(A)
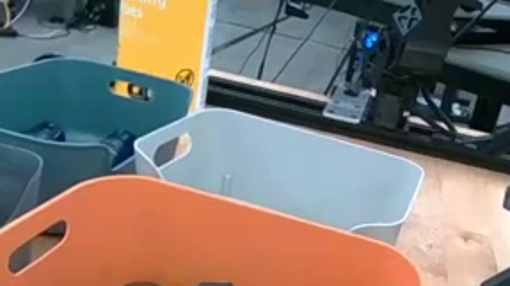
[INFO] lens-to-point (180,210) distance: 357 millimeters
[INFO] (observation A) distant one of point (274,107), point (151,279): point (274,107)
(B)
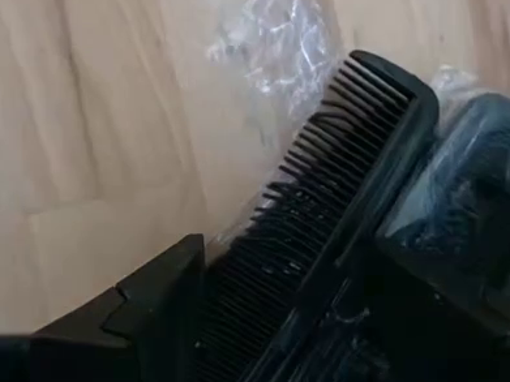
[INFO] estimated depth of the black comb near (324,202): 112 millimeters
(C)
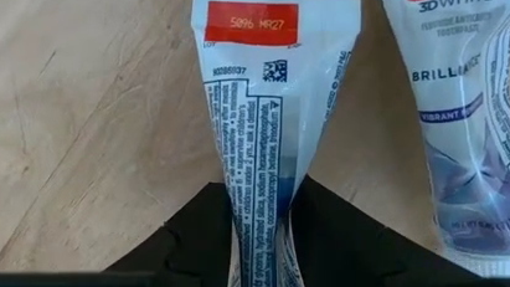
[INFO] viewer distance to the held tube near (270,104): 88 millimeters
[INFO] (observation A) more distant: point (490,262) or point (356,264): point (490,262)
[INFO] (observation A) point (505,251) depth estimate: 511 millimeters
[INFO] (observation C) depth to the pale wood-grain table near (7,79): 91 millimeters
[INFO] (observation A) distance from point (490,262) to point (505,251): 35 millimeters
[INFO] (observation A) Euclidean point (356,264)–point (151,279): 131 millimeters
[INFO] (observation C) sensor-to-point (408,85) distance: 101 millimeters
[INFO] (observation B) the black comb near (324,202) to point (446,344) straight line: 50 millimeters
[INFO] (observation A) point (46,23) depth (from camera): 4297 millimeters
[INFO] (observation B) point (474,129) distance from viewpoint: 112 millimeters
